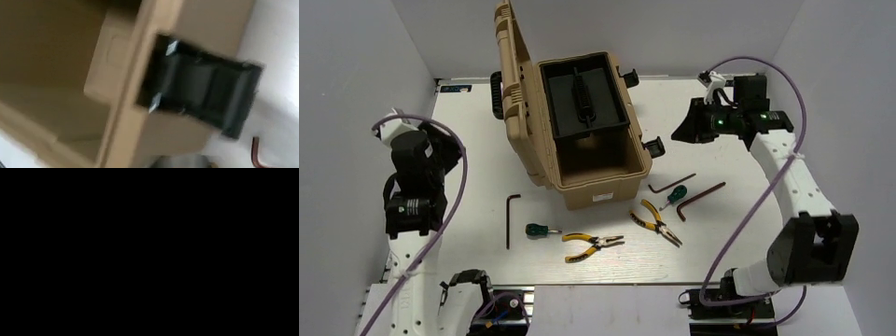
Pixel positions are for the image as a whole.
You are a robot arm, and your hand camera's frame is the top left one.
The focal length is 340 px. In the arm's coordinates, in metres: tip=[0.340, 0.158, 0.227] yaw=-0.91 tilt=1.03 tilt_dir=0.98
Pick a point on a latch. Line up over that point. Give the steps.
Latch: at (197, 90)
Spot straight below the gripper: (291, 153)
Error right in the image: about -0.026 m
Error up in the image: about 0.043 m
Image right, in the arm's axes = (cos(yaw), sin(yaw)) = (cos(-0.91), sin(-0.91)) = (0.614, -0.790)
Image up, in the arm's axes = (-sin(yaw), cos(yaw)) = (0.790, 0.614)
Move = error right * image right + error up * image up = -0.026 * (0.614, -0.790) + 0.043 * (0.790, 0.614) = (0.018, 0.047) m
New position = tip + move = (0.340, 0.158) + (0.018, 0.047) = (0.358, 0.205) m
Length of the move = sqrt(0.018^2 + 0.047^2) = 0.050 m
Lined up already (within 0.02 m)? 0.050 >= 0.02, so no
